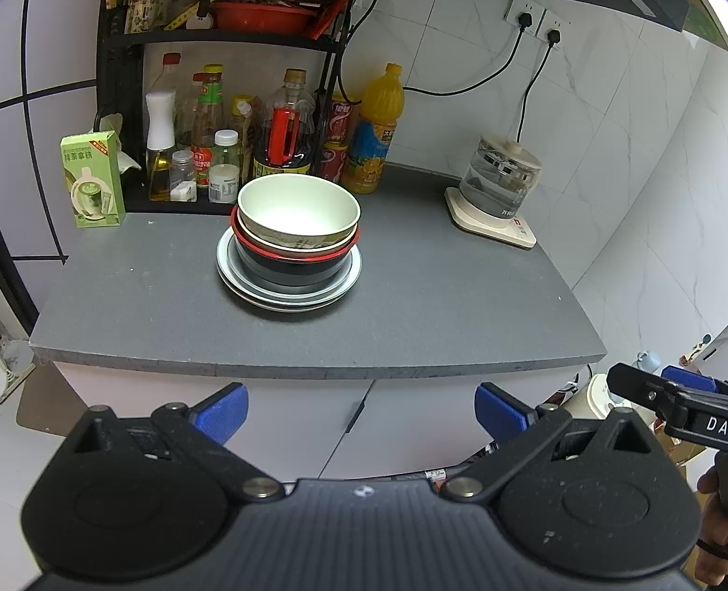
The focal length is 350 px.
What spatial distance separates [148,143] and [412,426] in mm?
721

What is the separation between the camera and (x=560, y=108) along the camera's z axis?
0.695 meters

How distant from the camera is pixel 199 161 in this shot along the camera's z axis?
54.0 centimetres

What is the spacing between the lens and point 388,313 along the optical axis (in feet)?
1.703

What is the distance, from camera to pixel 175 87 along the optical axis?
1.697ft

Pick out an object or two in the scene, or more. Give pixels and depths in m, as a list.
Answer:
- bottle rack (110, 107): 0.492 m
- grey counter (413, 317): 0.526 m

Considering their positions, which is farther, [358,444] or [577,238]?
[577,238]

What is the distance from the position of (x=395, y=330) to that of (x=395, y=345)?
0.027 m

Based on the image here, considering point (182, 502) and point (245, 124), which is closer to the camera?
point (182, 502)

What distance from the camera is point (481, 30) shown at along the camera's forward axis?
54.5cm

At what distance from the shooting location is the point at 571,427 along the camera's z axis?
0.263 feet

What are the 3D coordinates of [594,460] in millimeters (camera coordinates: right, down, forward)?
(52, 37, 59)

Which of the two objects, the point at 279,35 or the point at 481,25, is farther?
the point at 481,25

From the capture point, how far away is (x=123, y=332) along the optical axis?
0.379 meters

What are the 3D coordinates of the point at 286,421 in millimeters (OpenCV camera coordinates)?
(-130, 209, 545)

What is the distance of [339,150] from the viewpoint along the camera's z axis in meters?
0.667

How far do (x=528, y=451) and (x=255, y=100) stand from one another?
25.06 inches

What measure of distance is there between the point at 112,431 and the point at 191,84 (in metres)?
0.698
